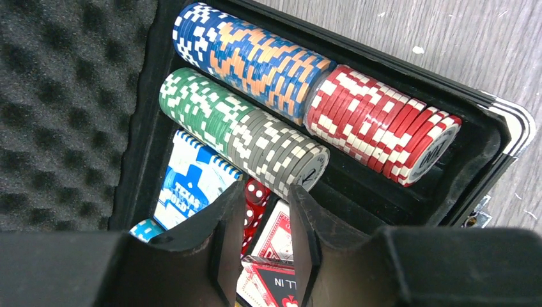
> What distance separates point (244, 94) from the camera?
184 millimeters.
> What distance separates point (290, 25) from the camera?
150 millimeters.
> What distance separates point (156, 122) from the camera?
207 millimeters.
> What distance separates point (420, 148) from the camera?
117 millimeters.
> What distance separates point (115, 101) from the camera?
205 millimeters.
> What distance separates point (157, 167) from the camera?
231 millimeters.
